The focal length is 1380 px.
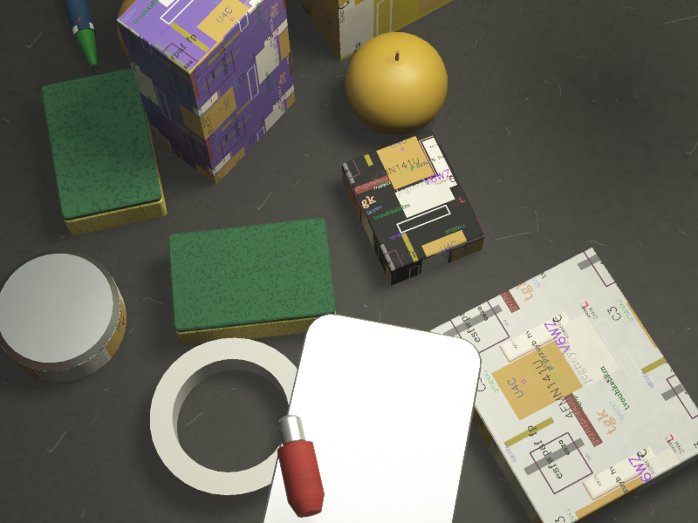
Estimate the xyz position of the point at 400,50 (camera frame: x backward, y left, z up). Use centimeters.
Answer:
(-94.4, -3.6, 14.4)

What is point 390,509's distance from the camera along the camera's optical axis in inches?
24.12

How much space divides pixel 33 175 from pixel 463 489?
0.38 meters

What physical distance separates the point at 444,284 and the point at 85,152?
0.27m

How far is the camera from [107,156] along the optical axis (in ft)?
3.13

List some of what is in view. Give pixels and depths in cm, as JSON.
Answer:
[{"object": "box", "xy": [412, 207], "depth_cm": 94.0}, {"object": "sponge", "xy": [102, 152], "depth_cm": 95.5}]

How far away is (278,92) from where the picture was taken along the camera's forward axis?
3.178ft

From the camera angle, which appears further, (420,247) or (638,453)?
(420,247)

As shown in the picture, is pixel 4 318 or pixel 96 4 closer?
pixel 4 318

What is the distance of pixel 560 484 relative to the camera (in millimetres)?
866

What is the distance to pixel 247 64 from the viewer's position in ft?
2.94

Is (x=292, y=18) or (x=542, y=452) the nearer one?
(x=542, y=452)

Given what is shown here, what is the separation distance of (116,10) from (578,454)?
0.48m

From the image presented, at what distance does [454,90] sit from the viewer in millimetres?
1007

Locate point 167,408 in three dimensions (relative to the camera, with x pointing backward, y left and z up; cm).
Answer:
(-89.4, 11.8, -9.5)

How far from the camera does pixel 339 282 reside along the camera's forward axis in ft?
3.12

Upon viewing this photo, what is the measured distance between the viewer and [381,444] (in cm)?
62.4

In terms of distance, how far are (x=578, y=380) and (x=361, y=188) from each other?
0.20 metres
